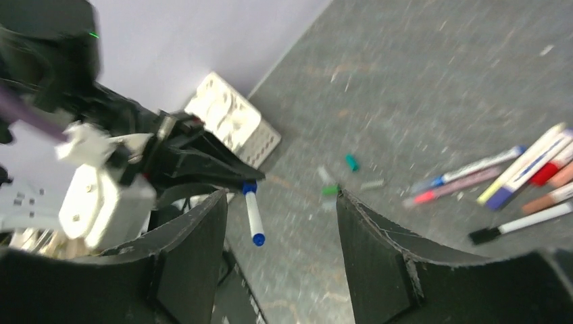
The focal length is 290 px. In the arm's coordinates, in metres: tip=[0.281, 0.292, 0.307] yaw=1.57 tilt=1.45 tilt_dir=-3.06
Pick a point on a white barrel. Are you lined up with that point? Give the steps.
White barrel: pixel (257, 233)
Going straight down, the gripper lands at: (417, 277)
Offset right in the image ≈ -0.058 m
Offset up in the image ≈ 0.005 m
Image right, in the arm's axes = (cos(yaw), sin(yaw)) = (cos(1.57), sin(1.57)) = (0.001, 1.000)
Image up, in the arm's axes = (-sin(yaw), cos(yaw)) = (-1.000, 0.001)
Move = offset right · image right + offset up · image up = -0.058 · (0.001, 1.000) + 0.005 · (-1.000, 0.001) = (-0.005, -0.058) m
Target = tip + move = (0.281, 0.292) + (-0.005, -0.058) = (0.276, 0.234) m
Distance to move = √((-0.005)² + (-0.058)²) = 0.058 m
Lined up (within 0.02 m)? 0.058 ≥ 0.02, so no
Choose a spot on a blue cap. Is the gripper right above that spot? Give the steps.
Blue cap: pixel (502, 195)
Going straight down, the gripper lands at: (417, 277)
Offset right in the image ≈ 0.115 m
Offset up in the image ≈ 0.077 m
Image right, in the arm's axes = (cos(yaw), sin(yaw)) = (cos(1.57), sin(1.57)) = (0.001, 1.000)
Image up, in the arm's axes = (-sin(yaw), cos(yaw)) = (-1.000, 0.001)
Move = offset right · image right + offset up · image up = 0.115 · (0.001, 1.000) + 0.077 · (-1.000, 0.001) = (-0.077, 0.115) m
Target = tip + move = (0.281, 0.292) + (-0.077, 0.115) = (0.204, 0.407) m
Distance to move = √((-0.077)² + 0.115²) = 0.138 m
Lined up (within 0.02 m)? 0.138 ≥ 0.02, so no
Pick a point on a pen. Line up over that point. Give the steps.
Pen: pixel (526, 158)
Going straight down, the gripper lands at: (417, 277)
Offset right in the image ≈ 0.150 m
Offset up in the image ≈ 0.115 m
Image right, in the arm's axes = (cos(yaw), sin(yaw)) = (cos(1.57), sin(1.57)) = (0.001, 1.000)
Image up, in the arm's axes = (-sin(yaw), cos(yaw)) = (-1.000, 0.001)
Move = offset right · image right + offset up · image up = 0.150 · (0.001, 1.000) + 0.115 · (-1.000, 0.001) = (-0.115, 0.150) m
Target = tip + move = (0.281, 0.292) + (-0.115, 0.150) = (0.166, 0.442) m
Distance to move = √((-0.115)² + 0.150²) = 0.189 m
Lined up before moving (within 0.02 m)? 0.189 ≥ 0.02, so no
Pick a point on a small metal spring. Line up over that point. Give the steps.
Small metal spring: pixel (371, 185)
Going straight down, the gripper lands at: (417, 277)
Offset right in the image ≈ -0.037 m
Offset up in the image ≈ 0.139 m
Image right, in the arm's axes = (cos(yaw), sin(yaw)) = (cos(1.57), sin(1.57)) = (0.001, 1.000)
Image up, in the arm's axes = (-sin(yaw), cos(yaw)) = (-1.000, 0.001)
Move = offset right · image right + offset up · image up = -0.037 · (0.001, 1.000) + 0.139 · (-1.000, 0.001) = (-0.139, -0.037) m
Target = tip + move = (0.281, 0.292) + (-0.139, -0.037) = (0.142, 0.255) m
Distance to move = √((-0.139)² + (-0.037)²) = 0.144 m
Lined up before moving (within 0.02 m)? 0.144 ≥ 0.02, so no
